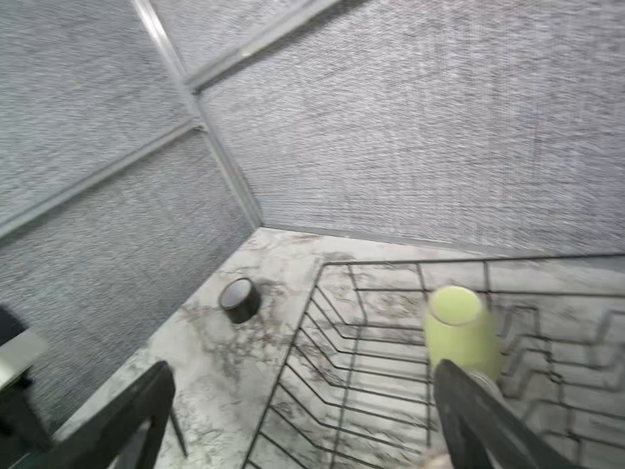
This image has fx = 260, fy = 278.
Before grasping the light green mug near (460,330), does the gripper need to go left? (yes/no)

no

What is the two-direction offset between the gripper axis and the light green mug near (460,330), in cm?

The gripper should go 17 cm to the right and 13 cm down.

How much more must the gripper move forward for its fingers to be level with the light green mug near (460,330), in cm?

That'd be 14 cm.

